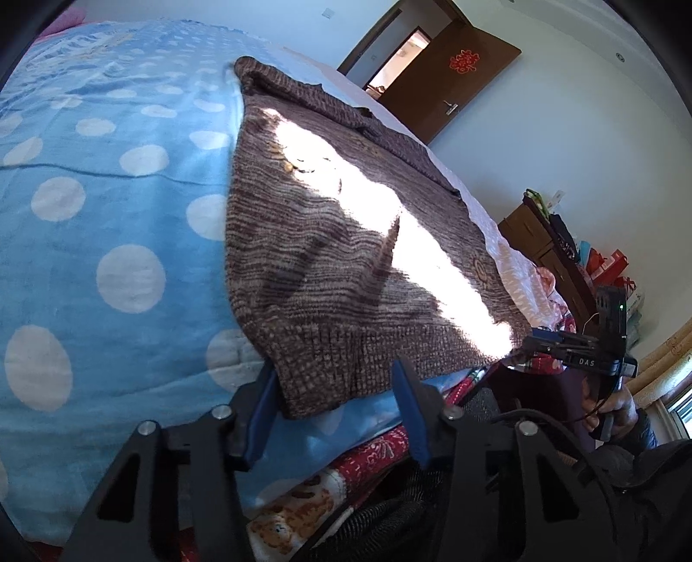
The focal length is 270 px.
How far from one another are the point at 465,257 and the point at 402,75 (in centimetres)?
311.3

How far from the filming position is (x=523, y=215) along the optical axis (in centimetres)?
119.7

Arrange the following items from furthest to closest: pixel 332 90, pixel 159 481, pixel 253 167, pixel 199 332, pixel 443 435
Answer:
pixel 332 90 > pixel 253 167 > pixel 199 332 > pixel 443 435 > pixel 159 481

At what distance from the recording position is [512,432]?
0.063 metres

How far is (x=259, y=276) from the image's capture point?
117 mm

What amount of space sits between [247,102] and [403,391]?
0.867ft

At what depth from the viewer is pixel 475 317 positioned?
0.234m

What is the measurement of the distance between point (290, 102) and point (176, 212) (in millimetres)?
242

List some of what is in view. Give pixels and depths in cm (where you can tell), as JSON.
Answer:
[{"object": "door", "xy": [450, 82], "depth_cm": 179.1}, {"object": "blue polka-dot blanket", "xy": [108, 216]}, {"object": "cabinet", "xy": [545, 247], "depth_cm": 111.8}, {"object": "brown knitted sweater", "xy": [346, 242], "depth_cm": 16.4}]

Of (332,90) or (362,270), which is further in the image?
(332,90)

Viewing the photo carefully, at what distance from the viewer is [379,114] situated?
0.697 m

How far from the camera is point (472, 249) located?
1.054 ft

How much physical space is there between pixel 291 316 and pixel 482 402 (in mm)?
233

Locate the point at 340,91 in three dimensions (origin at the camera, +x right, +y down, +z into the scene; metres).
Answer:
(0.005, -0.580, 0.599)

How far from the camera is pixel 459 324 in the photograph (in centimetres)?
21.1

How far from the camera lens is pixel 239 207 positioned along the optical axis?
0.127 metres

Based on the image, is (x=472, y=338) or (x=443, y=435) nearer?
(x=443, y=435)

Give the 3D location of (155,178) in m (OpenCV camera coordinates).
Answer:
(-0.092, -0.058, 0.101)
